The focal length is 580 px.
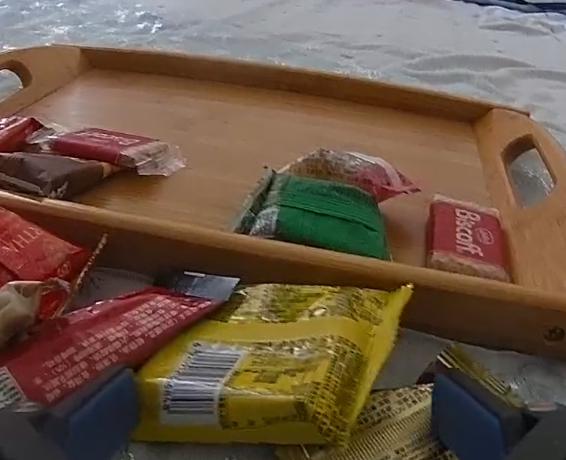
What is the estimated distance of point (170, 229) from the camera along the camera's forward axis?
20.8cm

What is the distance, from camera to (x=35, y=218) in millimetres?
214

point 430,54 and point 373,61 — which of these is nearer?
point 373,61

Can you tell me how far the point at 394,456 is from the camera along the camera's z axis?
0.474 feet

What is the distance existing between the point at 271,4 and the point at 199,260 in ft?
2.332

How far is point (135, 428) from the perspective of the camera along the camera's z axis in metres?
0.138

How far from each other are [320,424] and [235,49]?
46.5cm

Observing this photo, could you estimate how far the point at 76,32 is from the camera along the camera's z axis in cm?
57.8

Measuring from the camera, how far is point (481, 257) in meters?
0.232

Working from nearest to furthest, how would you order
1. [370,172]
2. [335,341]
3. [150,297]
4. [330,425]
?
[330,425] → [335,341] → [150,297] → [370,172]

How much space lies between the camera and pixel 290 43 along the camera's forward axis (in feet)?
1.945

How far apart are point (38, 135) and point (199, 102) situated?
0.390 ft

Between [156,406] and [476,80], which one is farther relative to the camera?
[476,80]

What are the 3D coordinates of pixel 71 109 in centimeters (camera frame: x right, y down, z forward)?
(-13.9, -7.9, 36.4)

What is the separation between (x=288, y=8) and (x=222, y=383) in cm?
75.0

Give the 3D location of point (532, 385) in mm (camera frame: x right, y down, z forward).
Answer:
(86, 54, 185)

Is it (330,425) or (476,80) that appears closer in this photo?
(330,425)

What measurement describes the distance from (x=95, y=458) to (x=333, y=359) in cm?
7.1

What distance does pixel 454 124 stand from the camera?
15.72 inches

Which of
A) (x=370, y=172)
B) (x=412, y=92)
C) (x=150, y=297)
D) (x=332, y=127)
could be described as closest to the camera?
(x=150, y=297)

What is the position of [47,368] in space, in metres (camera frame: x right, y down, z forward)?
(-0.063, 0.037, 0.145)

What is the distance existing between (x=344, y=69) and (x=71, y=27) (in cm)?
31.3

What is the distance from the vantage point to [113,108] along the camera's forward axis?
14.44 inches
